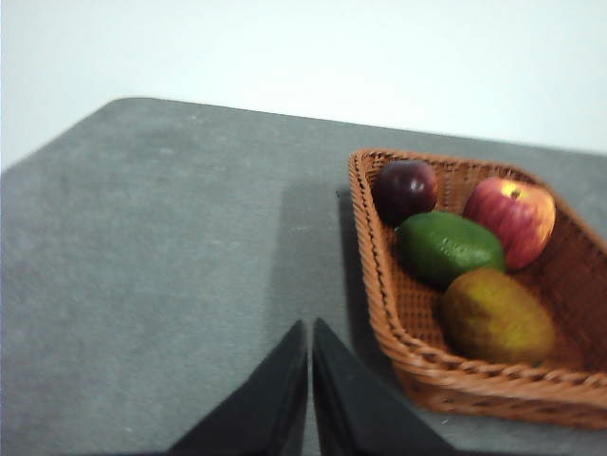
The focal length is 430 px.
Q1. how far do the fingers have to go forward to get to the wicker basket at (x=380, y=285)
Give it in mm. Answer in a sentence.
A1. The gripper's remaining advance to be level with the wicker basket at (x=380, y=285) is 119 mm.

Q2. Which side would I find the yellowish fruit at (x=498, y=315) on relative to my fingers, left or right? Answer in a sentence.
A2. To line up with the yellowish fruit at (x=498, y=315), the gripper must shift right.

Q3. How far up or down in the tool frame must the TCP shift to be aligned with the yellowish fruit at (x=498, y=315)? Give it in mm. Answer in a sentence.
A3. For the arm to point straight at the yellowish fruit at (x=498, y=315), its up/down shift in the gripper's own frame is 66 mm down.

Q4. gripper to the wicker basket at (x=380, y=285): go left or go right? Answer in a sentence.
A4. The wicker basket at (x=380, y=285) lies to the gripper's right.

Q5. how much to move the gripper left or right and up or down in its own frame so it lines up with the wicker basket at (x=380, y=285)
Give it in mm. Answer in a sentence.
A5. The in-plane displacement from the gripper axis to the wicker basket at (x=380, y=285) amounts to 40 mm to the right and 49 mm down.

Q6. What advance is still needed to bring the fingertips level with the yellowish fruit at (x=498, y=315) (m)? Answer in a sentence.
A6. Only counting the approach direction, the yellowish fruit at (x=498, y=315) is forward of the fingertip plane by 0.115 m.

